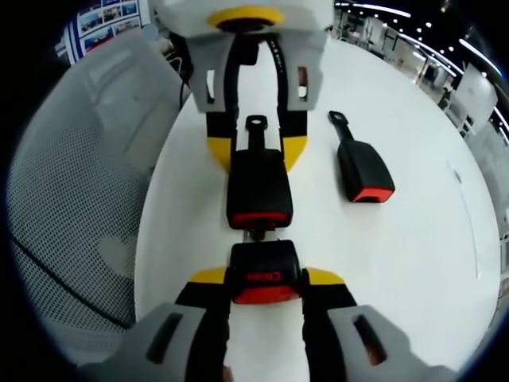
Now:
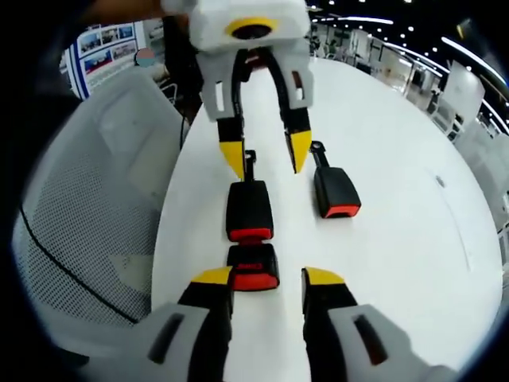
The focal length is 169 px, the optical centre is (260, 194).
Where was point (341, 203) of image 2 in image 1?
[373, 185]
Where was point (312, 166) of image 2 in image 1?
[335, 139]
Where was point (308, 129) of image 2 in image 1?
moved
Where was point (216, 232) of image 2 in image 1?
[215, 215]
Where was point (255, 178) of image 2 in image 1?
[267, 147]
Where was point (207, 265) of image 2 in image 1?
[202, 255]
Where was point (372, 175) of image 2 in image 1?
[397, 158]
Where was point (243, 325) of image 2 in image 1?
[246, 334]
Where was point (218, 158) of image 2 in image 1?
hidden
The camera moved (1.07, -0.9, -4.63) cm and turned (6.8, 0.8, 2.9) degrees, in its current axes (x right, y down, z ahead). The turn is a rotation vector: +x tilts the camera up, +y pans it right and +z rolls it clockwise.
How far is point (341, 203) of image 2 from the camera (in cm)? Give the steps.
Match in image 1: (373, 185)
Lens distortion: too large to triangulate
Depth ≈ 18.2 cm
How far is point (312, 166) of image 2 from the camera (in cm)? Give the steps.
Match in image 1: (335, 139)
Lens distortion: too large to triangulate
Depth ≈ 25.6 cm
